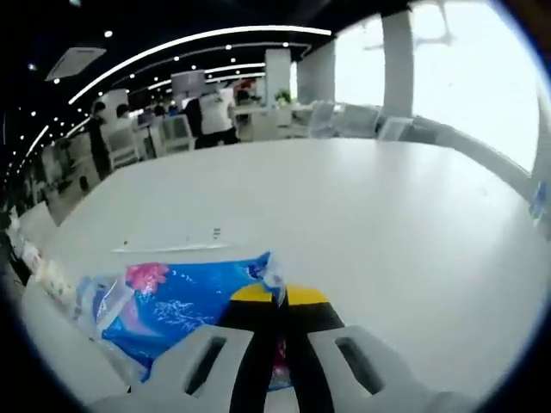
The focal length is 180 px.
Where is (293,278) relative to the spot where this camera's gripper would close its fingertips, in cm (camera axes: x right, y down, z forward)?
(0.5, 3.5, 8.0)

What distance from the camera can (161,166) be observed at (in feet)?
2.01

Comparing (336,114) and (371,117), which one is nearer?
(371,117)

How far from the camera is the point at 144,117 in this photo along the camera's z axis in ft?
7.60

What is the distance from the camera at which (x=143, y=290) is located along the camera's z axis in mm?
85

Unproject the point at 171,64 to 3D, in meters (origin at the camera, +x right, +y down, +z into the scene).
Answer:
(-3.031, -3.907, 3.363)

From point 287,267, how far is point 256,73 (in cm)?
612.4

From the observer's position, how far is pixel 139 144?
2.33 m

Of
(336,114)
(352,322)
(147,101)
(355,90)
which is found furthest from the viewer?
(355,90)

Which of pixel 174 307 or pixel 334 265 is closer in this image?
pixel 174 307

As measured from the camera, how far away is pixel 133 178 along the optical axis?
0.54 metres

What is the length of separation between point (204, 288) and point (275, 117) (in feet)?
9.39

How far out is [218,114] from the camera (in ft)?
5.70

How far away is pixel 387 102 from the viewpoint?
201.9 cm

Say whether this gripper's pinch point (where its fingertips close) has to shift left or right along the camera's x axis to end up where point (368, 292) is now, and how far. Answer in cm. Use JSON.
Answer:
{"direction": "right", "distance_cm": 9.4}

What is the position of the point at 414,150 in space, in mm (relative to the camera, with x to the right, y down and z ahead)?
(688, -271, 718)

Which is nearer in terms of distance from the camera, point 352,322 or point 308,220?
point 352,322

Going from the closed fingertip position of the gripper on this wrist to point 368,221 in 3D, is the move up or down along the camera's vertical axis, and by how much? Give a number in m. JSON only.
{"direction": "up", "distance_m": 0.024}

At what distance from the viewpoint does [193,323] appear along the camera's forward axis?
3.31 inches

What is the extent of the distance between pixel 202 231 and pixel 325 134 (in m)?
2.20

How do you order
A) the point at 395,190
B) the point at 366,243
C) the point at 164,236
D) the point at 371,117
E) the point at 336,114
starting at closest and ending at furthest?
the point at 366,243
the point at 164,236
the point at 395,190
the point at 371,117
the point at 336,114

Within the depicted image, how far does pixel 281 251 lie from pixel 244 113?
8.893 ft

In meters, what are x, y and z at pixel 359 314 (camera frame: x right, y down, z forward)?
(0.086, 0.120, 0.157)

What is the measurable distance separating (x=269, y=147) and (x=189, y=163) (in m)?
0.31

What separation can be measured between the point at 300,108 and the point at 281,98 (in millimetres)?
367

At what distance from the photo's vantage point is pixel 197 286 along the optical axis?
0.11 meters

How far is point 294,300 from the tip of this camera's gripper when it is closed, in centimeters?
4.1
